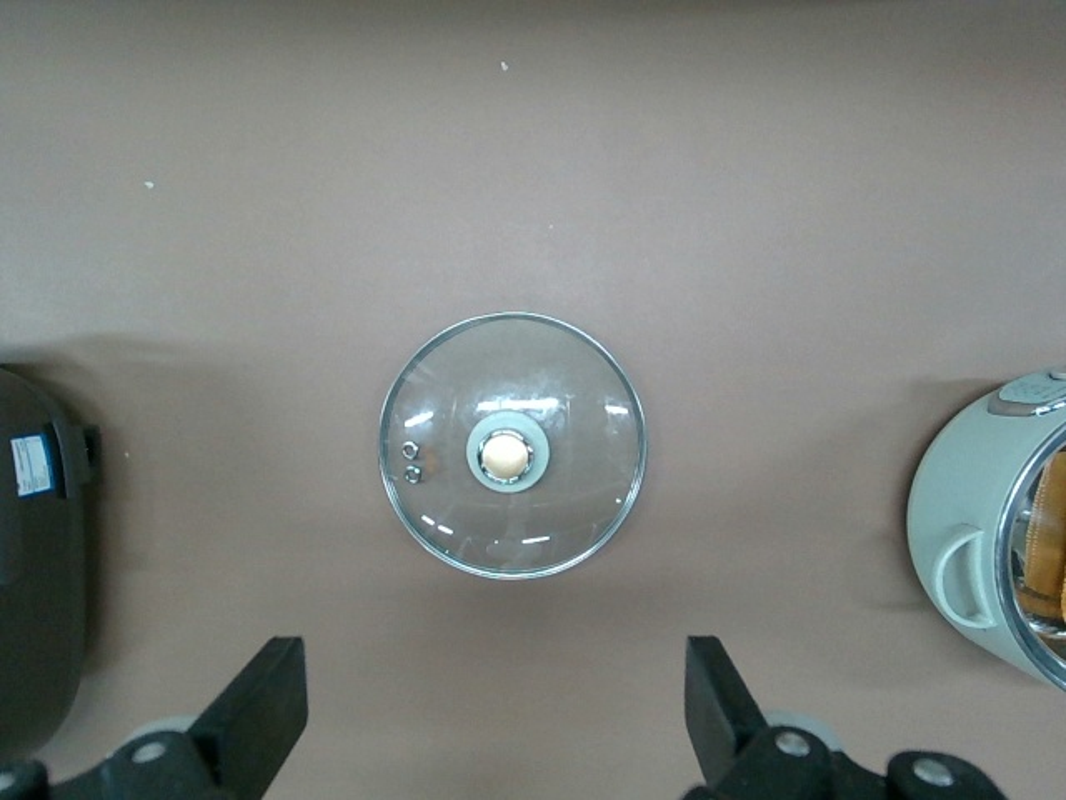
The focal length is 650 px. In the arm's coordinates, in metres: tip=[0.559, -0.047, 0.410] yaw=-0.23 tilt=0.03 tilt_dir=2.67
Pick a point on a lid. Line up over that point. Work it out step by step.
Lid: at (517, 450)
Going straight down, the gripper lands at: (540, 442)
Error right in the image ≈ -0.020 m
Error up in the image ≈ -0.004 m
Image right, in the arm's axes = (cos(yaw), sin(yaw)) = (cos(-0.23), sin(-0.23)) = (0.974, -0.228)
Image up, in the arm's axes = (-sin(yaw), cos(yaw)) = (0.228, 0.974)
Move = error right × image right + error up × image up = -0.020 × (0.974, -0.228) + (-0.004) × (0.228, 0.974) = (-0.020, 0.001) m
Target = tip + move = (0.559, -0.047) + (-0.020, 0.001) = (0.539, -0.046) m
Length of the move = √((-0.020)² + 0.001²) = 0.02002 m
Lined up to begin with (within 0.02 m)? 0.02002 ≥ 0.02, so no
